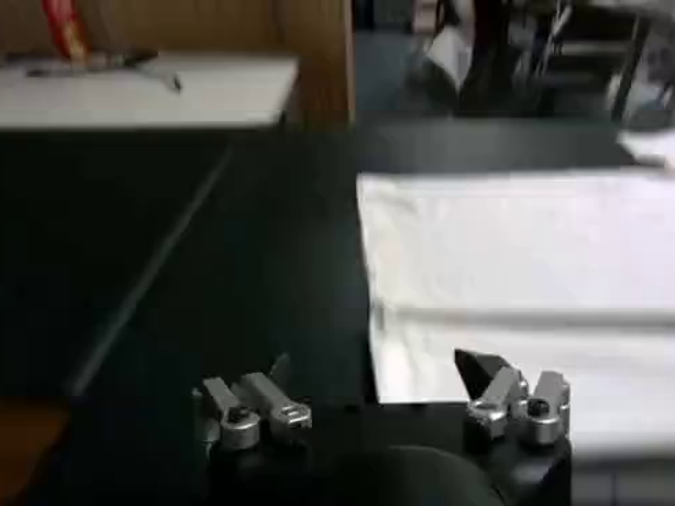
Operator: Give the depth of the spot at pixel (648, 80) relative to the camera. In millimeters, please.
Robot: 2813 mm
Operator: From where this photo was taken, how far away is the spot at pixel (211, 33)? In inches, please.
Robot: 54.9 in
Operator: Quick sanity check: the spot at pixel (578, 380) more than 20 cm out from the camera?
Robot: Yep
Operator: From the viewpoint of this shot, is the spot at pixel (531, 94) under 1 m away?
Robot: Nope
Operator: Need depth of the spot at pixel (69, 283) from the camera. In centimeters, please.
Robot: 40.2 cm
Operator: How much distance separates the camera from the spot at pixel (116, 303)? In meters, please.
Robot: 0.378 m
